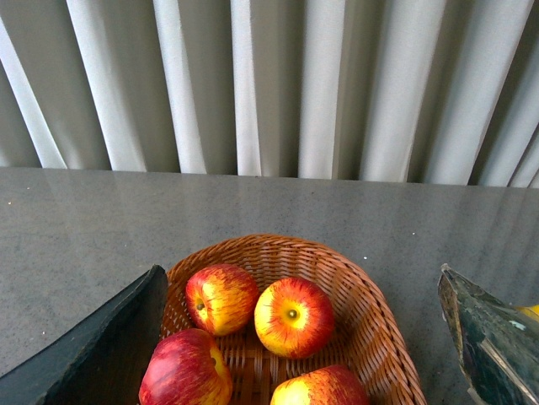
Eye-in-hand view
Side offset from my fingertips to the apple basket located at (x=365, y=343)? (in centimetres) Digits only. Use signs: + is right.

+8.0

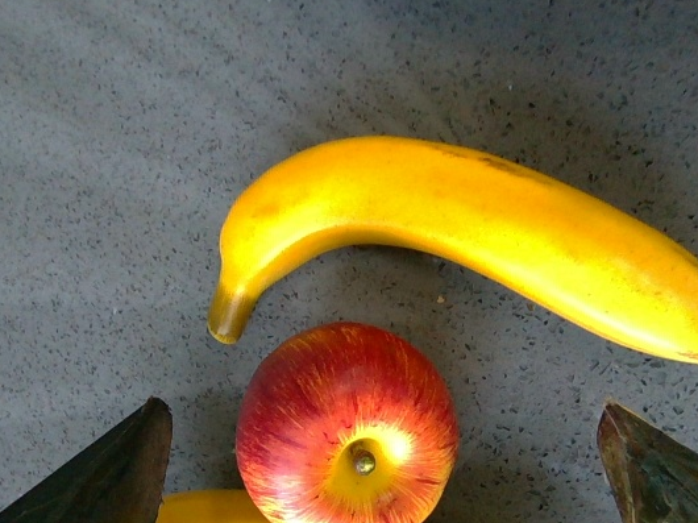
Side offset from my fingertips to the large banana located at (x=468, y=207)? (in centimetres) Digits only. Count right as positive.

+3.5

